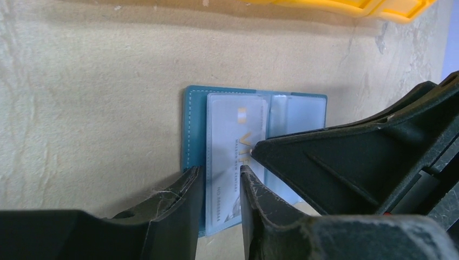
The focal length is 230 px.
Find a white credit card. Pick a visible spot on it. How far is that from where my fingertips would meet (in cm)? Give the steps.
Where the fingertips would meet: pixel (220, 171), depth ≈ 14.8 cm
White credit card: pixel (236, 111), depth ≈ 16.2 cm
Ahead = object depth − fingertip depth = 16.2 − 14.8 = 1.4 cm
Right of the fingertips ≈ 1.0 cm
Down from the fingertips ≈ -3.9 cm
Total distance = √(ahead² + right² + down²) = √(1.4² + 1.0² + (-3.9)²) = 4.3 cm
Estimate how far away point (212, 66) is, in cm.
15.3
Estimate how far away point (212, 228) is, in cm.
16.2
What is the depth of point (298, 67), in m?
0.208
